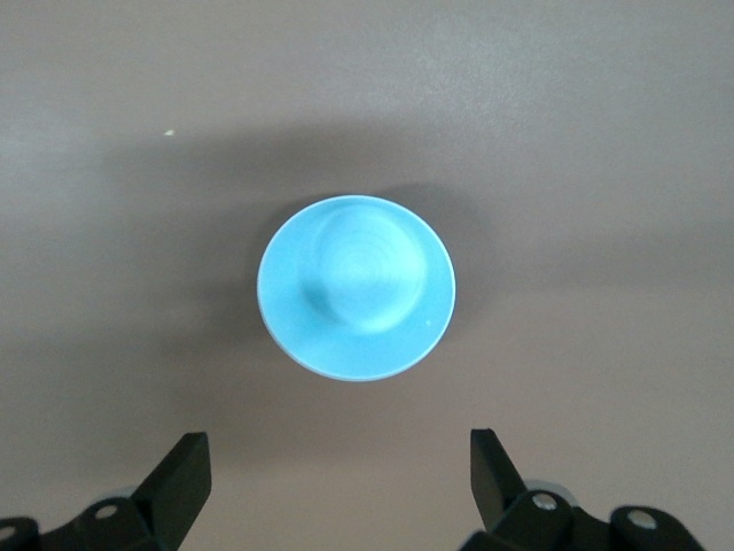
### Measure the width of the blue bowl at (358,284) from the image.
12.5 cm.

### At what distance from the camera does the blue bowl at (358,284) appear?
31.5 cm.

